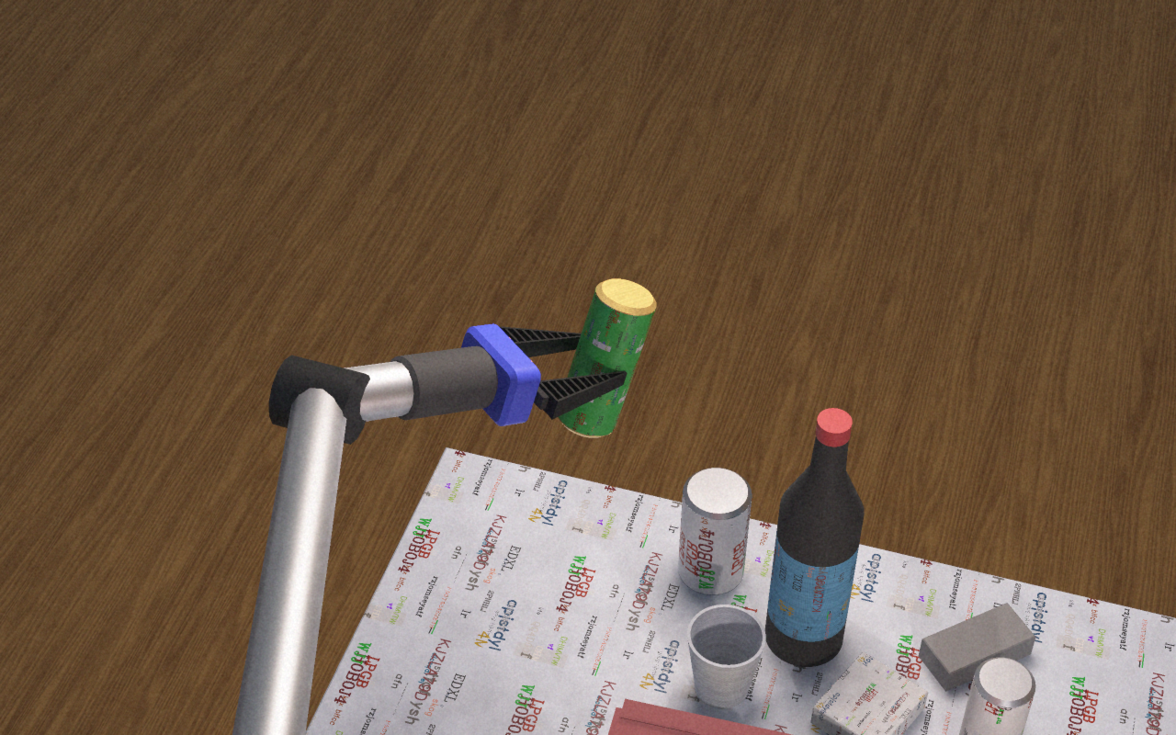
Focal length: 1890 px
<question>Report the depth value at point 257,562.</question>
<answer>In this image, the depth of point 257,562 is roughly 310 cm.</answer>
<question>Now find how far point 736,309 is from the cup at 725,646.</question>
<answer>Measured point to point, the cup at 725,646 and point 736,309 are 181 cm apart.</answer>
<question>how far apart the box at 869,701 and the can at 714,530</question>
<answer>In the real scene, the box at 869,701 and the can at 714,530 are separated by 21 cm, point to point.</answer>
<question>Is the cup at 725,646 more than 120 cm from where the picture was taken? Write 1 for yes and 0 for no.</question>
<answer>1</answer>
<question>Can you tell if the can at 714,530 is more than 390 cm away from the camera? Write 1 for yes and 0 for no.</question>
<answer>0</answer>
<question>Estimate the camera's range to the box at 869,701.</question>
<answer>The box at 869,701 appears at a camera distance of 175 cm.</answer>
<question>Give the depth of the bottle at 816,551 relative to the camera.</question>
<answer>The bottle at 816,551 is at a depth of 169 cm.</answer>
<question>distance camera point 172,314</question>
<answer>From the viewpoint of this photo, point 172,314 is 353 cm away.</answer>
